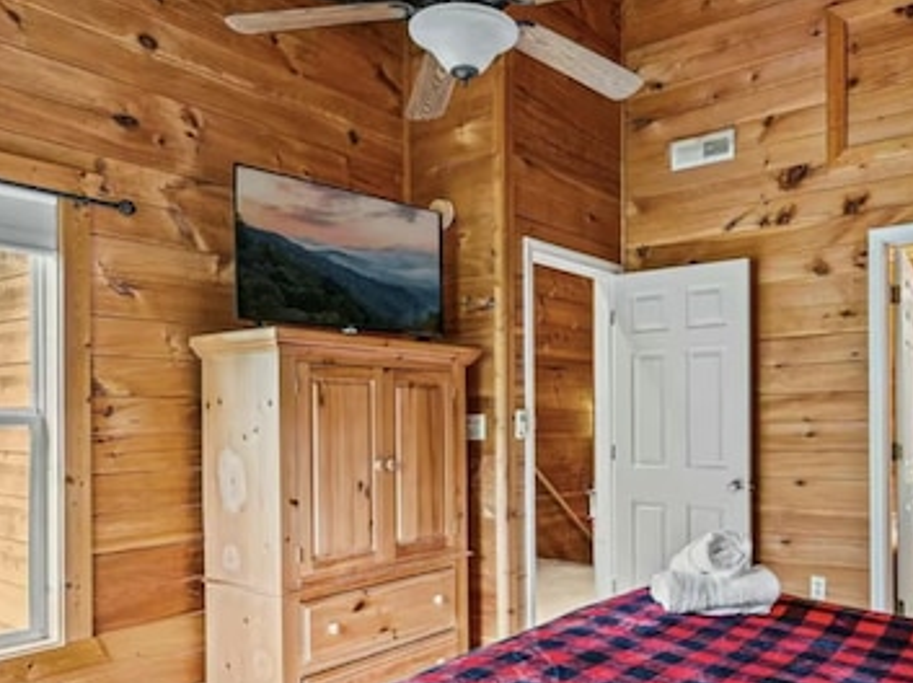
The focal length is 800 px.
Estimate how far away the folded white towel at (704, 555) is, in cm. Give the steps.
Edges: (667, 564), (753, 564)
Real size: about 24.4 cm
Size in the image = 753 - 667 = 86 px
Depth = focal length * real size / size in the image = 800 * 24.4 / 86 = 227.0 cm
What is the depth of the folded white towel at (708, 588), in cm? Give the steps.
Edges: (650, 594), (781, 589)
Real size: about 35.5 cm
Size in the image = sqrt((781 - 650)^2 + (594 - 589)^2) = 131 px
Depth = focal length * real size / size in the image = 800 * 35.5 / 131 = 216.8 cm
